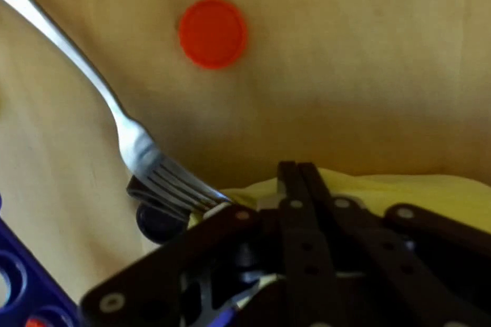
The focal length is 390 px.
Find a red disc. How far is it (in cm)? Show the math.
Location: (212, 29)
Endpoints: (179, 33), (246, 33)
Size in the image = 246 - 179 = 67 px
True size: about 3.1 cm
Distance from the camera = focal length * true size / size in the image = 390 * 3.1 / 67 = 18.0 cm
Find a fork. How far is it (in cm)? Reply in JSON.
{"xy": [179, 188], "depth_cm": 19.5}
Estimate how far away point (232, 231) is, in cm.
11.1
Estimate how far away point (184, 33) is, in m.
0.18
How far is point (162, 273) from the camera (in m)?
0.09
